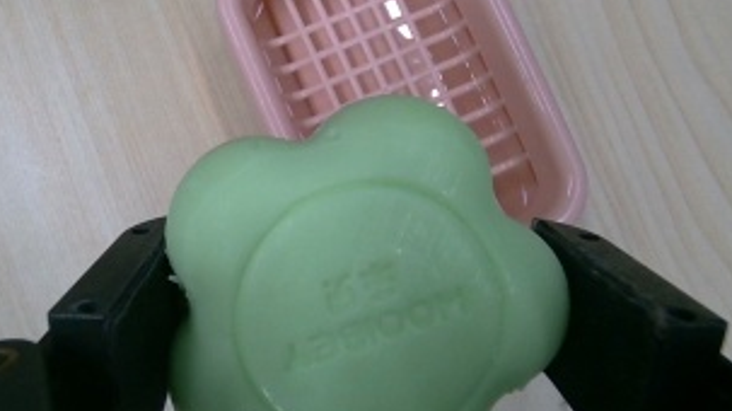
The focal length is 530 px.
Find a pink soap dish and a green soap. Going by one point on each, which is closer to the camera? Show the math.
Pink soap dish: at (366, 10), depth: about 17.1 cm
Green soap: at (378, 293), depth: about 6.6 cm
Comparison: 6.6 < 17.1
Closer to the camera: green soap
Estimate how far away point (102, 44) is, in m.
0.188
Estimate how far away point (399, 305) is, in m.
0.066
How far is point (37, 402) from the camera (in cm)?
5.7
